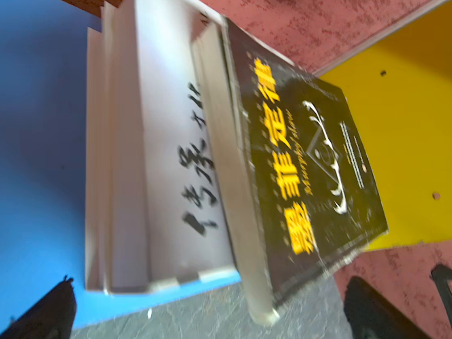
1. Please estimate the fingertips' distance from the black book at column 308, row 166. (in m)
0.117
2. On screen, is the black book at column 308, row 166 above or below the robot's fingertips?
above
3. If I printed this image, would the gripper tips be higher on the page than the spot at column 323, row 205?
no
